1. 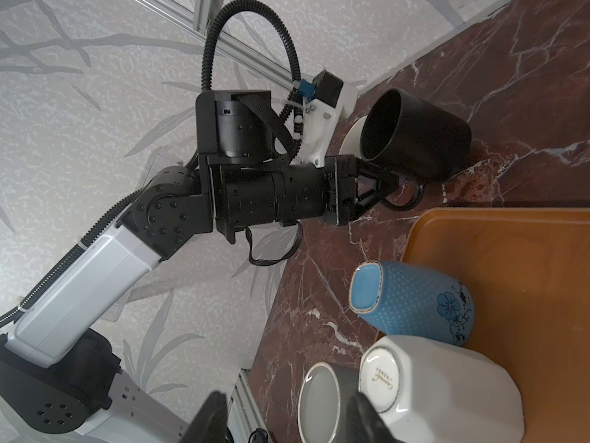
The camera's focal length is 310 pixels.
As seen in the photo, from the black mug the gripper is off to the left.
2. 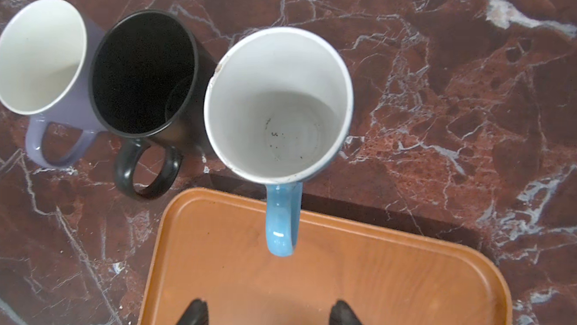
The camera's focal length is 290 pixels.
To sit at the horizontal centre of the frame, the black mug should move right.
